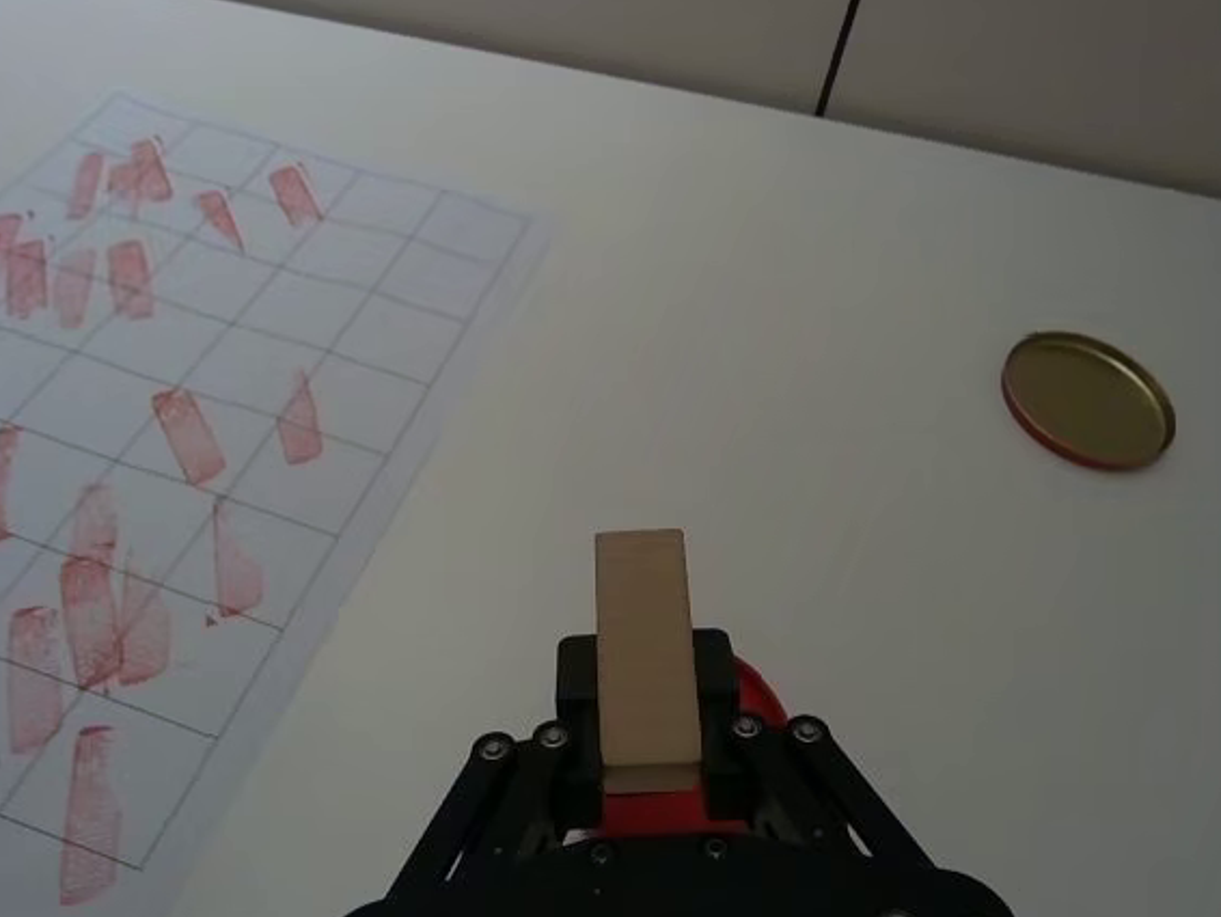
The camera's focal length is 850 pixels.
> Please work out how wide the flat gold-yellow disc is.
0.066 m
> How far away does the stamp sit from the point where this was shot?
0.158 m
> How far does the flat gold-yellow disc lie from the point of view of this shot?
0.326 m
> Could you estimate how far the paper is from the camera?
0.280 m
